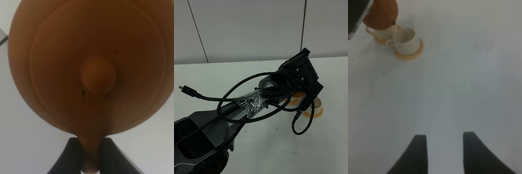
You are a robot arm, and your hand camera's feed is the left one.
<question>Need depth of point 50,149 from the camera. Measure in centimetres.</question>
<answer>Roughly 36.7 centimetres</answer>
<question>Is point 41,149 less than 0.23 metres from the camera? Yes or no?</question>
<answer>No</answer>
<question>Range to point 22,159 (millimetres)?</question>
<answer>Roughly 358 millimetres</answer>
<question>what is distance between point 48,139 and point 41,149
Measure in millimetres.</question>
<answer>Roughly 20 millimetres</answer>
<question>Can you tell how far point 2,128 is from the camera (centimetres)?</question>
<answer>Roughly 34.1 centimetres</answer>
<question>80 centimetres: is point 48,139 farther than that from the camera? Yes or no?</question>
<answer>No</answer>
